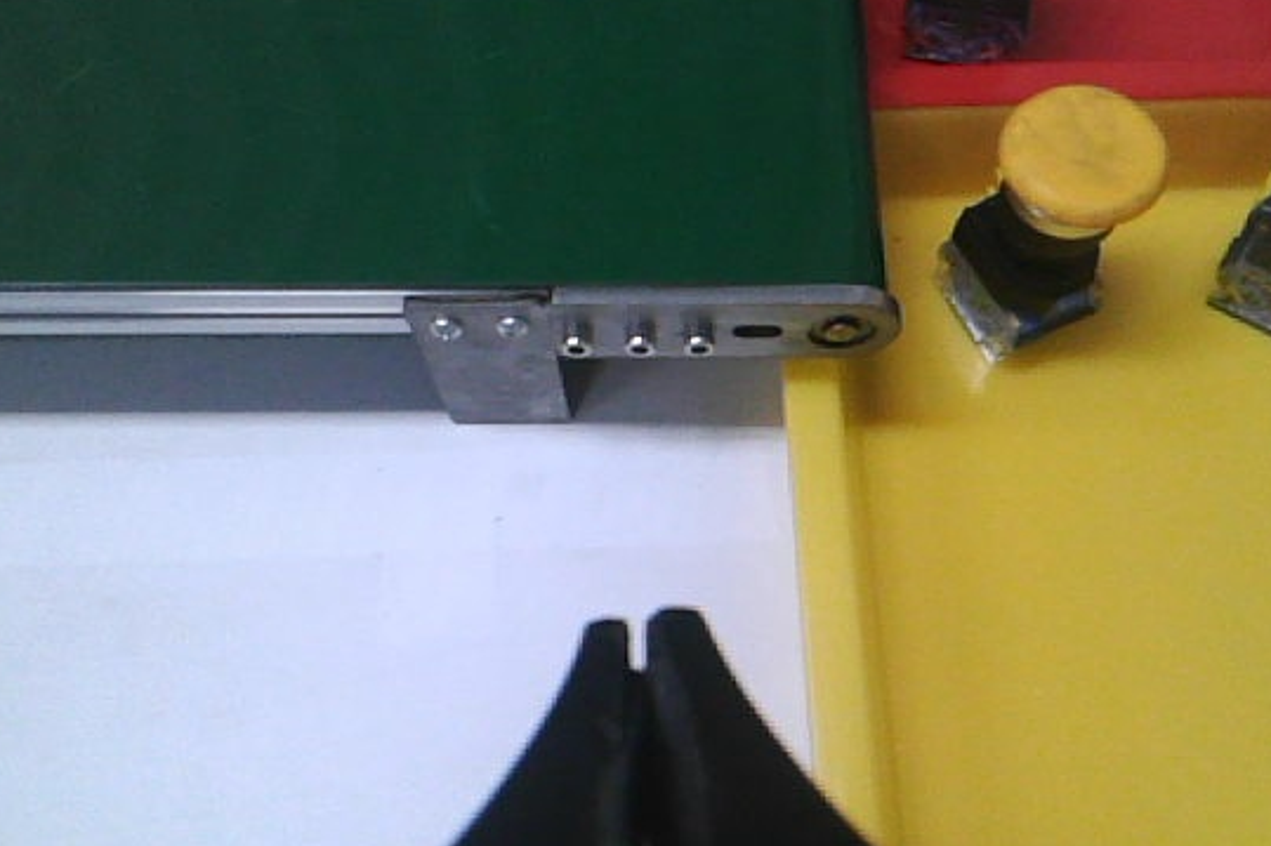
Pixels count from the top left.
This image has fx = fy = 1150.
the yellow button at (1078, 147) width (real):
38mm
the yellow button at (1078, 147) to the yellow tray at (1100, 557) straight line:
109mm
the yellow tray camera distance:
308mm
